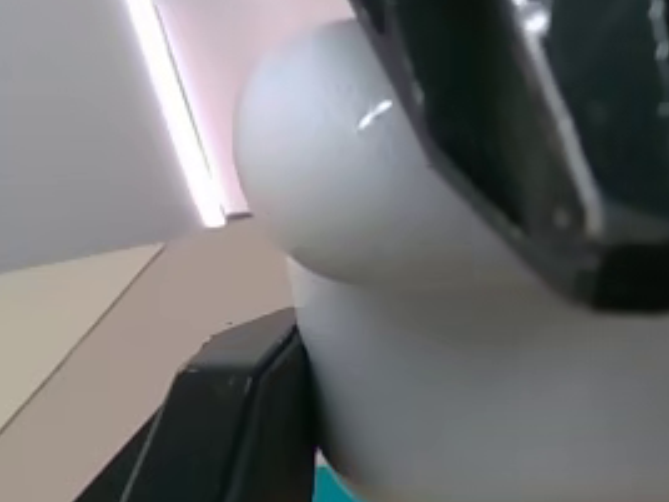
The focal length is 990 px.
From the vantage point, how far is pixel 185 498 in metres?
0.07

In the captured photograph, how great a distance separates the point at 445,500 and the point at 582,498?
1.3 cm

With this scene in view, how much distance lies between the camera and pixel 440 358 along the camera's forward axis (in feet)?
0.28

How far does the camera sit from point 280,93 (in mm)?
73

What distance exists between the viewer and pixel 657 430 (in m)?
0.08

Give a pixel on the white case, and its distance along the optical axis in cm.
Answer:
[572, 363], 8.3 cm

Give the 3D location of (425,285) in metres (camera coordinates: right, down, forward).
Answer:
(0.007, 0.003, 0.077)

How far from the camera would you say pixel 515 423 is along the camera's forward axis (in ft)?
0.28

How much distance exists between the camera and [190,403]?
0.08 m

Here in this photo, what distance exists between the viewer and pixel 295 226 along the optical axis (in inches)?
2.91

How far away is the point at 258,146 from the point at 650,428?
42mm

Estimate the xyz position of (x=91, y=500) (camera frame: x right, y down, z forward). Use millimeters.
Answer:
(-17, 17, 70)

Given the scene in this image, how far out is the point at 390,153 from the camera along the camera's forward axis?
0.227ft
